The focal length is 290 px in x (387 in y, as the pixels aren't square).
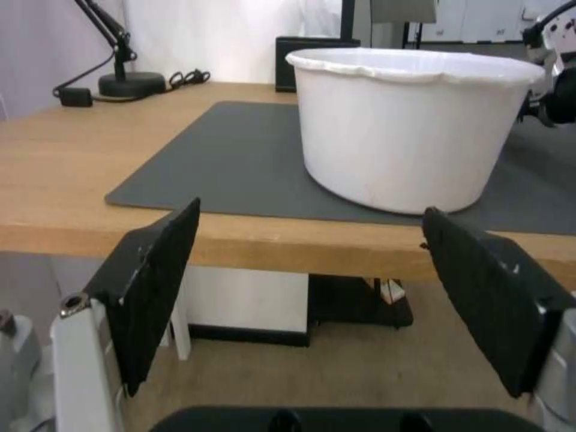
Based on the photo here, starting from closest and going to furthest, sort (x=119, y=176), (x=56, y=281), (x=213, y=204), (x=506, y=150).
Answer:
1. (x=213, y=204)
2. (x=119, y=176)
3. (x=506, y=150)
4. (x=56, y=281)

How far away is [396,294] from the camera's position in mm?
1319

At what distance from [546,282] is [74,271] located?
1.351m

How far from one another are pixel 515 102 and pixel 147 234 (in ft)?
0.866

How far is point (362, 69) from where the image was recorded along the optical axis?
0.691 feet

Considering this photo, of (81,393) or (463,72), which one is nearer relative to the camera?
(81,393)

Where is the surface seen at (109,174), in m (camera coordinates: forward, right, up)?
(0.325, -0.201, 0.035)

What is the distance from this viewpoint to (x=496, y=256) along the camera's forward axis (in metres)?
0.081

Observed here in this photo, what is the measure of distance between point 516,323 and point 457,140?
173 mm

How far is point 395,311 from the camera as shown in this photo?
4.174ft

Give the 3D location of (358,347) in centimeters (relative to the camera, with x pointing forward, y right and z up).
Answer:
(118.1, 28.7, -40.2)

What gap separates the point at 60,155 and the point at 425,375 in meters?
1.201

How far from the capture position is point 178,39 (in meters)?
0.811

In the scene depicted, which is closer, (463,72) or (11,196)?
(11,196)

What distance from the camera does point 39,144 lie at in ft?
1.300

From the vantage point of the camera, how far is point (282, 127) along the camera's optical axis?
469 mm

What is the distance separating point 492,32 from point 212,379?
3026 mm

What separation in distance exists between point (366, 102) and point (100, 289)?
0.197 m

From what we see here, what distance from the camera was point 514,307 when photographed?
0.247 feet

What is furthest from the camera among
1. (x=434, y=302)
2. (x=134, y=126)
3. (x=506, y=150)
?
(x=434, y=302)

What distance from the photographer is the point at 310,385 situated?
3.468ft

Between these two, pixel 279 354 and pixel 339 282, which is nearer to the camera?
pixel 279 354

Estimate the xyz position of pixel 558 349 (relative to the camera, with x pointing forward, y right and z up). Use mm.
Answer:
(67, 63, -23)
